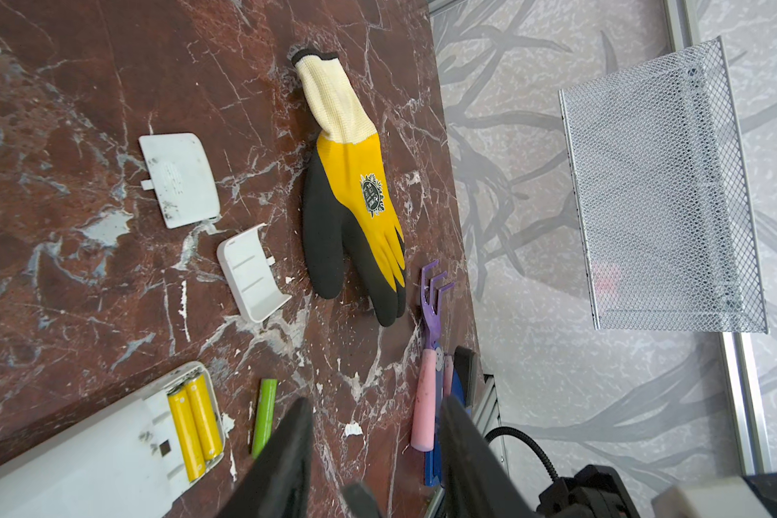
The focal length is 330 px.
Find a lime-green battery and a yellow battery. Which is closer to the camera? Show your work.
Lime-green battery: at (268, 384), depth ≈ 22.1 cm
Yellow battery: at (198, 395), depth ≈ 17.8 cm
Depths: 17.8 < 22.1
Closer: yellow battery
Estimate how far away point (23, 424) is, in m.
0.132
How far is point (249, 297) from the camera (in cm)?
22.4
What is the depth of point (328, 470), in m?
0.267
